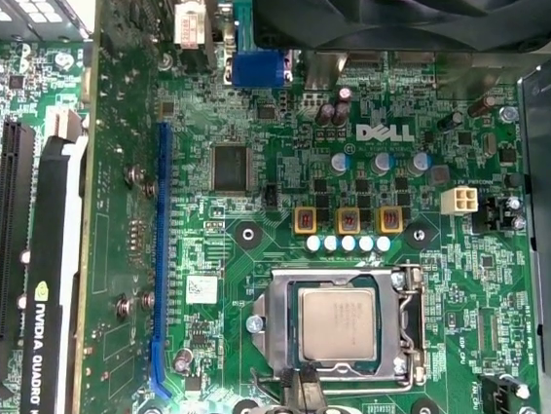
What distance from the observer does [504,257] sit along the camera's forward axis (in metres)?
0.170

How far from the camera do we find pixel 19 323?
0.152 meters

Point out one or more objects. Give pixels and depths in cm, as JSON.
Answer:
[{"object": "metal-framed socket", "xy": [412, 323], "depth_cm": 16.3}, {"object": "green motherboard", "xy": [275, 245], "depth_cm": 16.6}]

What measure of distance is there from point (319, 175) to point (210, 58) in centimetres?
6.9

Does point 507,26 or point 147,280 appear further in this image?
point 147,280

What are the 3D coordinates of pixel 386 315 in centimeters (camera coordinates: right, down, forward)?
(4.7, 4.5, 16.0)

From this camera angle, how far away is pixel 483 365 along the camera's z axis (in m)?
0.163

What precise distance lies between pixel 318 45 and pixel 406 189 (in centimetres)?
7.9

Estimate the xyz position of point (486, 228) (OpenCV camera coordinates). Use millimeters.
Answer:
(91, 9, 168)

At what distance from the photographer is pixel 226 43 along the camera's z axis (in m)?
0.172

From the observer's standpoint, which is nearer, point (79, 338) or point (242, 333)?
point (79, 338)

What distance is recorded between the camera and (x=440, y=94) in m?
0.179

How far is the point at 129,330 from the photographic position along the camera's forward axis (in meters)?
0.121

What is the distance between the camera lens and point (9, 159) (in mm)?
155

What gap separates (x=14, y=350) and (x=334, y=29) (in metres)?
0.172

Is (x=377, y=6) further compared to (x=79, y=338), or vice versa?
(x=377, y=6)

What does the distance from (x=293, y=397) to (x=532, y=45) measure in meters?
0.135

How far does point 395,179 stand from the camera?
17.2 cm
